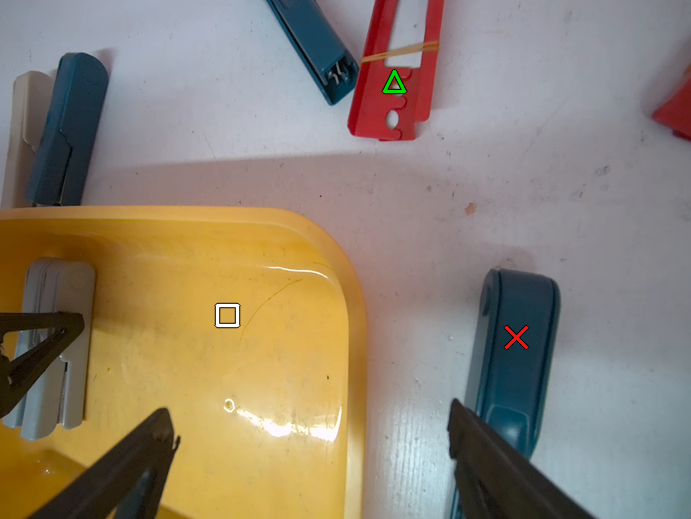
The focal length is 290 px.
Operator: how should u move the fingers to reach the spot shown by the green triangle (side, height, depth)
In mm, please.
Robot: 48 mm right / 100 mm up / 156 mm forward
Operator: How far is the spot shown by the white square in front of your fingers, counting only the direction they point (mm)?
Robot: 121 mm
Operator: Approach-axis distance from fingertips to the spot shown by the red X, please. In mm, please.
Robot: 44 mm
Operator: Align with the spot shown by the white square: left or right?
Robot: left
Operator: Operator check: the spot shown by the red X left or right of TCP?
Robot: right
